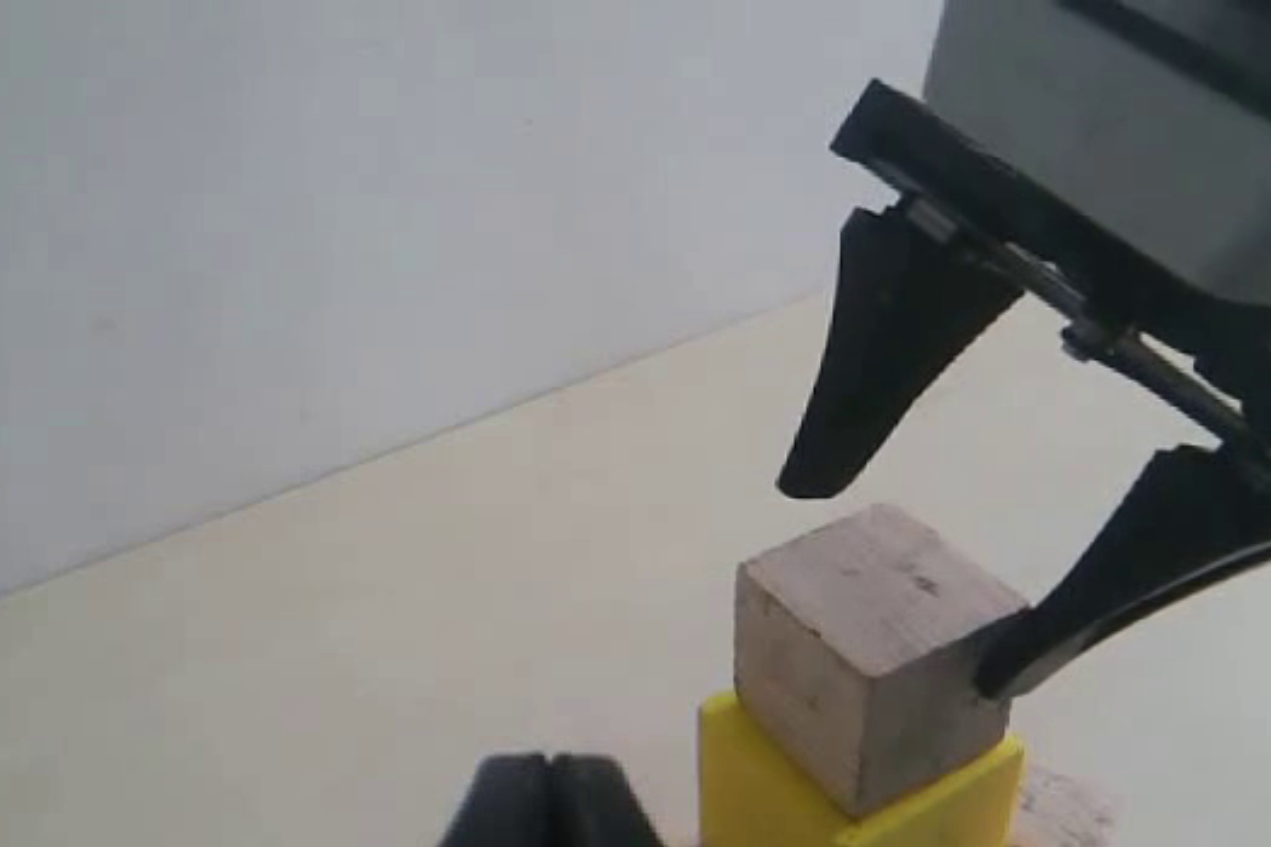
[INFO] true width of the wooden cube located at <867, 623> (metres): 0.071
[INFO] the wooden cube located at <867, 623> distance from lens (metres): 0.281
